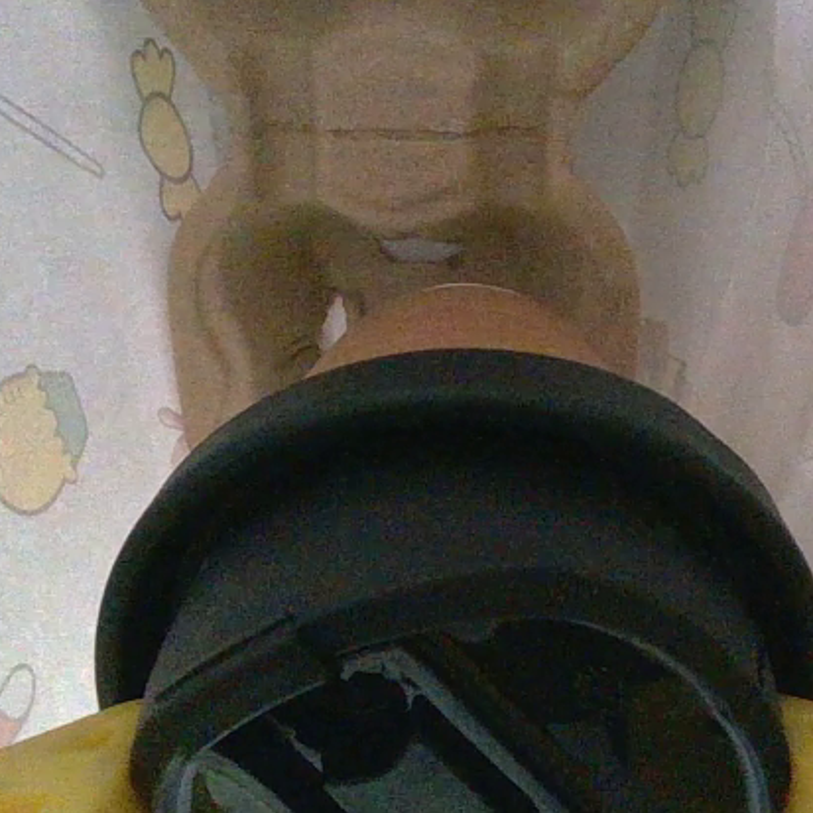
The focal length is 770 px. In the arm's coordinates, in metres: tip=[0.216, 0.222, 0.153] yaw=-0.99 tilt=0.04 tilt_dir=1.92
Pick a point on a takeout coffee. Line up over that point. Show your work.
Takeout coffee: pixel (463, 546)
Where the gripper would land: (458, 739)
Gap right in the picture ≈ 0.001 m
Gap up in the picture ≈ 0.036 m
Picture right, in the arm's axes = (cos(yaw), sin(yaw)) = (cos(-0.99), sin(-0.99)) = (0.549, -0.836)
Picture up, in the arm's axes = (-sin(yaw), cos(yaw)) = (0.836, 0.549)
Move = gap right × picture right + gap up × picture up = 0.001 × (0.549, -0.836) + 0.036 × (0.836, 0.549) = (0.031, 0.019) m
Goal = tip + move = (0.216, 0.222) + (0.031, 0.019) = (0.247, 0.241) m
Length of the move = √(0.031² + 0.019²) = 0.036 m
Lined up before the move (within 0.02 m)? 0.036 ≥ 0.02, so no
